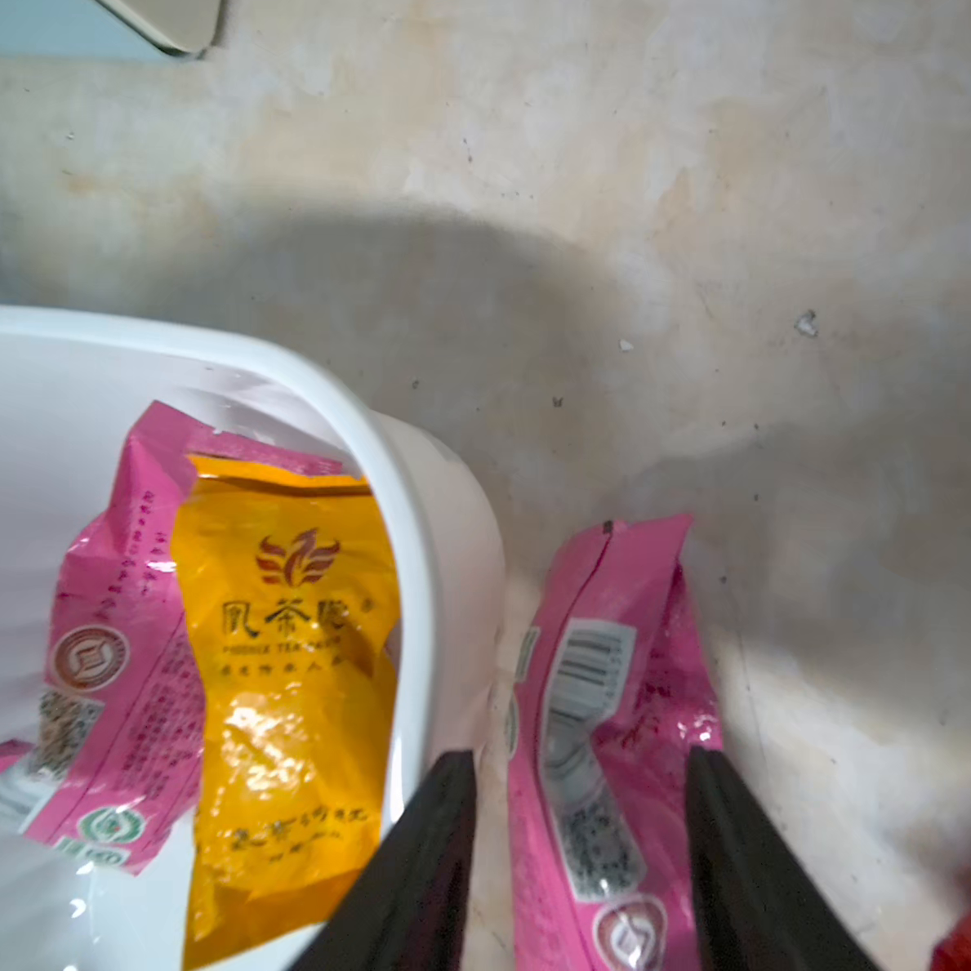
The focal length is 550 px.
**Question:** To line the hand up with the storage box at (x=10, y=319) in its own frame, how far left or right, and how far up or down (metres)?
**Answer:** Move 0.112 metres left and 0.064 metres up.

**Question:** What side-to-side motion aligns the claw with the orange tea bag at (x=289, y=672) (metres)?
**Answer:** 0.052 metres left, more or less.

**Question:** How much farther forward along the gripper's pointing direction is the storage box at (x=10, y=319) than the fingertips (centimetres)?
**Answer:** Roughly 5.1 centimetres.

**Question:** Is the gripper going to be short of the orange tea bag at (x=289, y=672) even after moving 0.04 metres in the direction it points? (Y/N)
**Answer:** N

